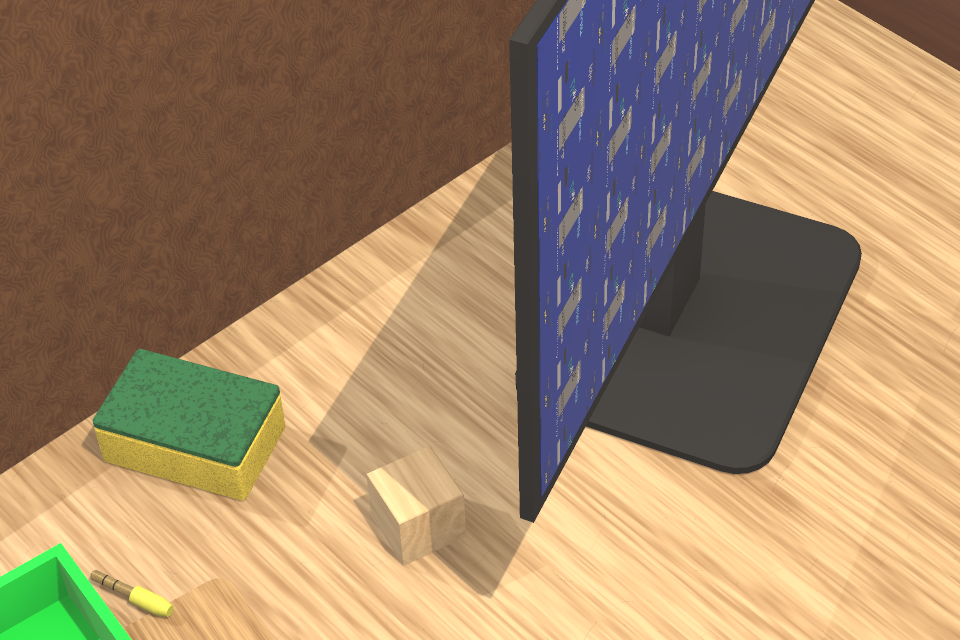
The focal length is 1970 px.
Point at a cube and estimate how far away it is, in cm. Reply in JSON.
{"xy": [416, 505], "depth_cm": 112.7}
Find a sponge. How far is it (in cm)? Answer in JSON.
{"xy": [190, 423], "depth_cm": 117.5}
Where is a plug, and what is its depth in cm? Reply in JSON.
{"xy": [135, 594], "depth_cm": 112.7}
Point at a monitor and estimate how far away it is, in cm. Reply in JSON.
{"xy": [633, 214], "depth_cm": 103.1}
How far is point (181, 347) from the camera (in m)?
1.69
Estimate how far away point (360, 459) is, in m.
1.20
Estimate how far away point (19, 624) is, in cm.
112.4
